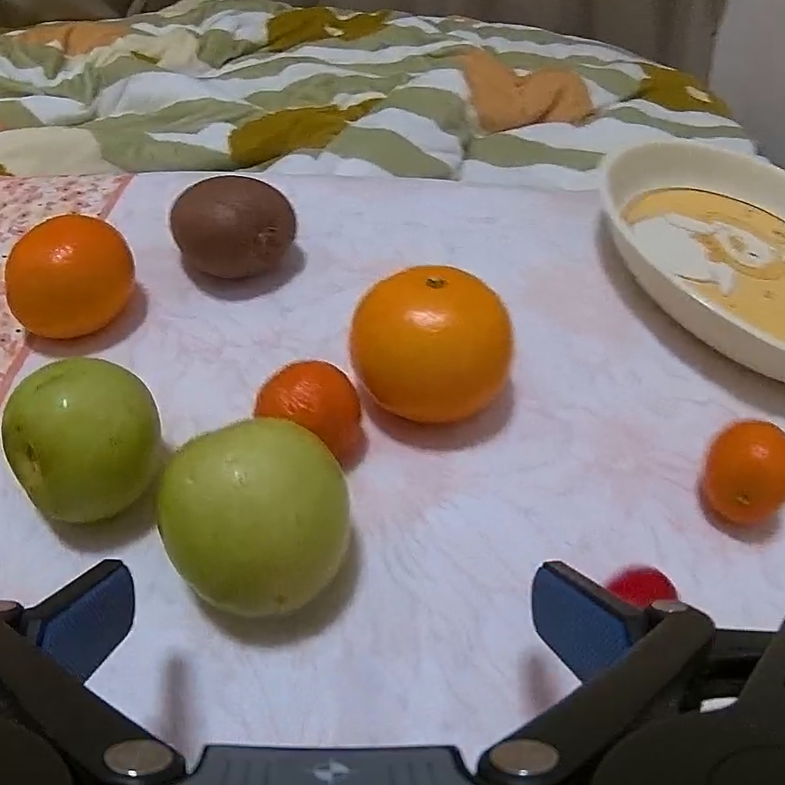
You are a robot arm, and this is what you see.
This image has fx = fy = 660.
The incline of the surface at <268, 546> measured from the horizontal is 43°.
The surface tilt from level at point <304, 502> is 34°.
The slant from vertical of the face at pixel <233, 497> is 66°.
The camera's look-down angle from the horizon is 48°.
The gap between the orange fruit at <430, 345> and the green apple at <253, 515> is 4 centimetres.
